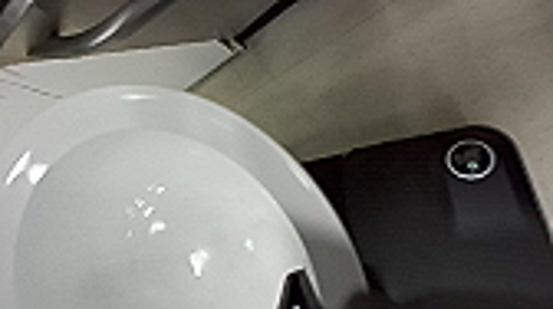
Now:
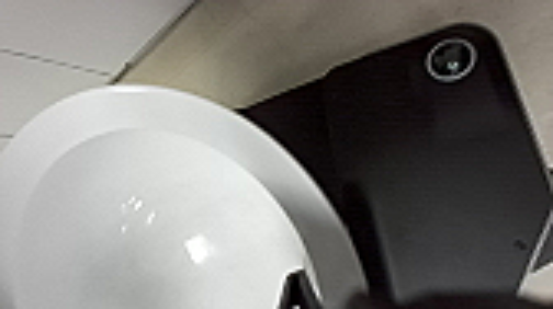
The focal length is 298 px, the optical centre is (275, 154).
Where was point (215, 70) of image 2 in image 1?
hidden
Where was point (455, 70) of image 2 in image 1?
[475, 170]
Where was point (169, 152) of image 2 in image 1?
[208, 253]
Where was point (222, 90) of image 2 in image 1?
hidden
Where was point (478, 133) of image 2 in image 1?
[498, 235]
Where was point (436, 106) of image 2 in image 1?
[455, 202]
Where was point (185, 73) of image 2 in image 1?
hidden
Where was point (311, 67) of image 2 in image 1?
[330, 135]
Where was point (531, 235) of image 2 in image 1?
out of view
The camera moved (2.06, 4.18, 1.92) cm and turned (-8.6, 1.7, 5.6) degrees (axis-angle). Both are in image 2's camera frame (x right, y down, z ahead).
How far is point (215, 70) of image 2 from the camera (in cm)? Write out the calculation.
Match in image 1: hidden, so can't triangulate
Estimated depth ≈ 92.5 cm
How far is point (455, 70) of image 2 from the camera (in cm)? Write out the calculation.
Match in image 1: (475, 170)
Lens distortion: small
Without the rotation = (475, 170) rotated by (8.6, -1.7, -5.6) degrees = (462, 106)
Disparity in y = 106 - 70 = 36 px
Pixels from centre = 106 - 154 = -48 px
Depth = (focal length * move down - pixels from centre * move ahead) / disparity = (298 * 4.18 - (-48) * 1.92) / 36 = (1245.64 - (-92.16)) / 36 = 1337.8 / 36 = 37.2 cm
